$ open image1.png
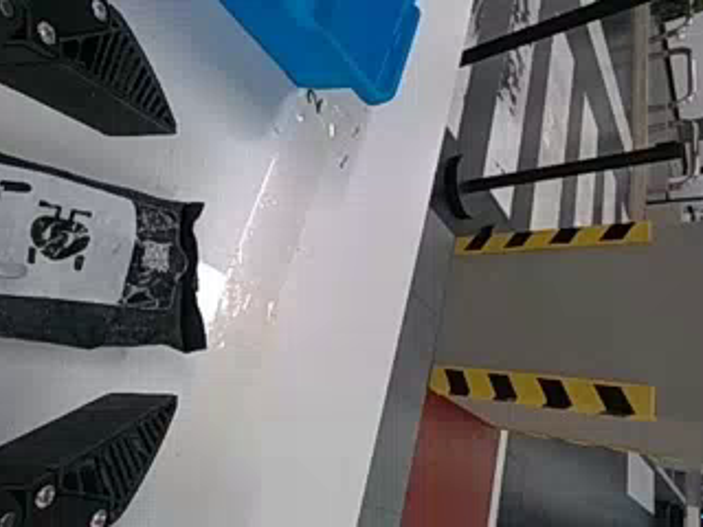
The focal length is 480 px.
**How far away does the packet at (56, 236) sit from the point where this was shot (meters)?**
0.21 m.

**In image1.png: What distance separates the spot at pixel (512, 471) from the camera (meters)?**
2.68 m.

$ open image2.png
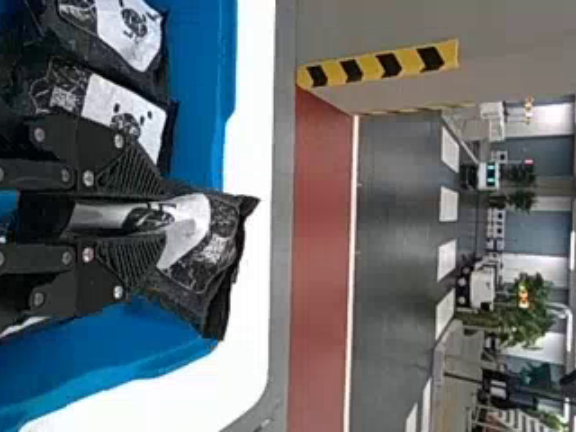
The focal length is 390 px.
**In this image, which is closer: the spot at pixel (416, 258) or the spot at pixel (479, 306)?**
The spot at pixel (416, 258).

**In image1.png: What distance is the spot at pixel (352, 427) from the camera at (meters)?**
0.40 m.

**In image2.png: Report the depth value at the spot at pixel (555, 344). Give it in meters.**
8.33 m.

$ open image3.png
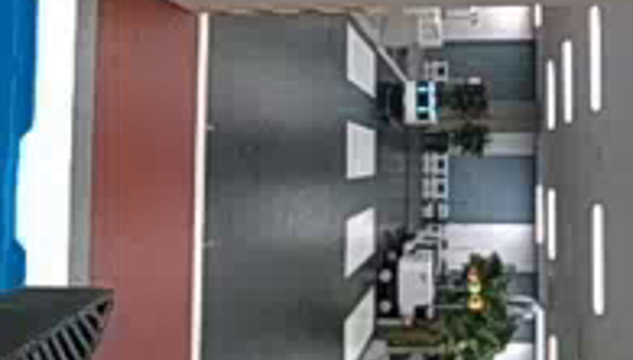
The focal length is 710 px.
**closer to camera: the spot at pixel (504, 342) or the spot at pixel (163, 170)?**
The spot at pixel (163, 170).

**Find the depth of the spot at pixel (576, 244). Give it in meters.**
7.15 m.

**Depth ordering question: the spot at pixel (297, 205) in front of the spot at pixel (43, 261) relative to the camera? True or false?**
False.

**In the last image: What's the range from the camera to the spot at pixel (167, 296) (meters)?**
2.84 m.

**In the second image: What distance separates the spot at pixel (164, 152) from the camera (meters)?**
0.33 m.

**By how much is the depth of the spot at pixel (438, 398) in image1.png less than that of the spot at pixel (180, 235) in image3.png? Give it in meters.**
0.87 m.

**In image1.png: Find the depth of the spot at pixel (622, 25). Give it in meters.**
6.93 m.

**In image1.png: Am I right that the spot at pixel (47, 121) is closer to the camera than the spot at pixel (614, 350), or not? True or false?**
True.

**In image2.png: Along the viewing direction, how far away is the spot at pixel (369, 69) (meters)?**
1.92 m.

